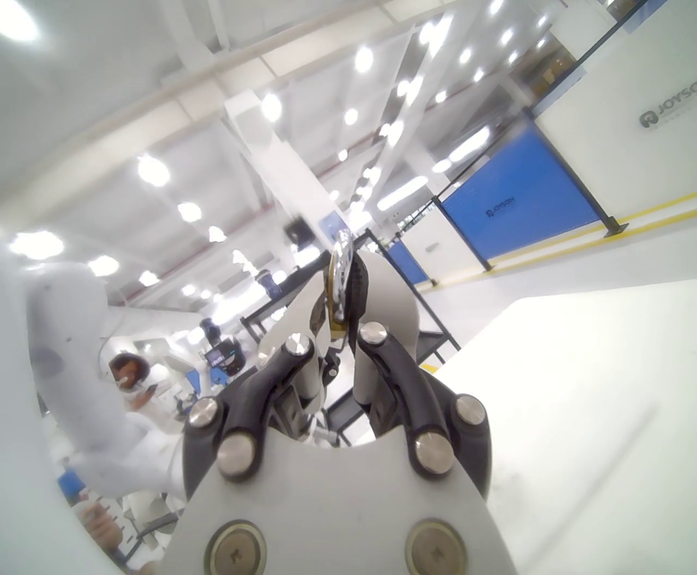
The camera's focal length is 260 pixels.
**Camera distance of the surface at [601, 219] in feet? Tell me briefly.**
Its depth is about 6.5 feet.

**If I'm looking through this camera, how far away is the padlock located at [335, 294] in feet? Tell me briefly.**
Somewhere near 0.4 feet.

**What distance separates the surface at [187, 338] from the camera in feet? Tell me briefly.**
Close to 20.5 feet.

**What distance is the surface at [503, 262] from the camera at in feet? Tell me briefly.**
Maybe 10.2 feet.

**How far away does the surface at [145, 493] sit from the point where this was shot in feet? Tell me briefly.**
Looks like 3.8 feet.

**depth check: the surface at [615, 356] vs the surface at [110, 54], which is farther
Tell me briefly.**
The surface at [110, 54] is further away.

